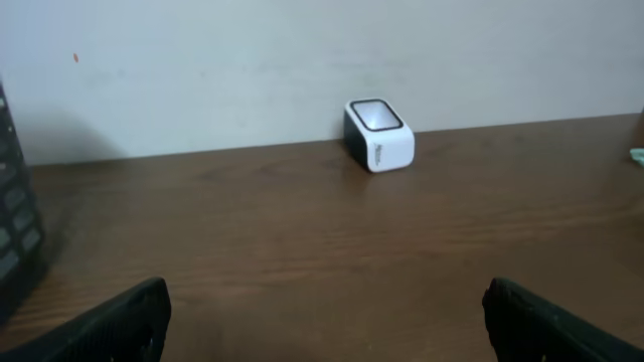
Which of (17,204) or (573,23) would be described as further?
(573,23)

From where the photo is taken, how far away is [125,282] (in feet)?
1.031

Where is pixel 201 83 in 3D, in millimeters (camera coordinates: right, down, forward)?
(-194, -154, 513)

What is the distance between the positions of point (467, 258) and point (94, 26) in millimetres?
563

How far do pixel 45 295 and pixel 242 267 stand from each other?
6.97 inches

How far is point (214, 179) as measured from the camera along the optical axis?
0.489m

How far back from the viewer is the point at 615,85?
0.761 m

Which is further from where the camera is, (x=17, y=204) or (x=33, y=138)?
(x=33, y=138)

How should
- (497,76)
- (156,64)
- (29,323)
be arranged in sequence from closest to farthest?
(29,323) → (156,64) → (497,76)

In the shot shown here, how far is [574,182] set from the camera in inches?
20.16

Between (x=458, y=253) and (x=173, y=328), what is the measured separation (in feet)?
0.961

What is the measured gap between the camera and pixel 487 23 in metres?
0.597

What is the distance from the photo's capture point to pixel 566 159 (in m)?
0.587

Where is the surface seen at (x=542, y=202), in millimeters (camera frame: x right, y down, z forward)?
(308, 30, 458)

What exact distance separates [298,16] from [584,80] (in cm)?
66.4

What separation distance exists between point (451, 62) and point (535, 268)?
1.369 feet

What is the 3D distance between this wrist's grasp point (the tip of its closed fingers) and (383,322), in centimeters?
21.5

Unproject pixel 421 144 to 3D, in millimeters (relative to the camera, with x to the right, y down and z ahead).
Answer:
(185, -72, 630)

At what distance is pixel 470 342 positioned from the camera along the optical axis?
270 mm

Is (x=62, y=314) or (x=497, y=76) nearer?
(x=62, y=314)

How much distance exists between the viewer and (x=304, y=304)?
11.74 inches

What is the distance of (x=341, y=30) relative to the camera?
1.748 feet

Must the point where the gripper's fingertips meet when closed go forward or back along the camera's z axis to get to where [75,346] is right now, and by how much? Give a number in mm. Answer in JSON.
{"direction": "back", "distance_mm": 31}

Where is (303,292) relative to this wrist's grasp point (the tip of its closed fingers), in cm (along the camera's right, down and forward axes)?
(-2.0, 7.1, 21.5)

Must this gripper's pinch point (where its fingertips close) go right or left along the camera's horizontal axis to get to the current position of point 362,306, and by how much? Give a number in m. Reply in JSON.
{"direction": "right", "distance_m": 0.035}

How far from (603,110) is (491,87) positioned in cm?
35.3

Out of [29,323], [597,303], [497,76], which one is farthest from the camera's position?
[497,76]
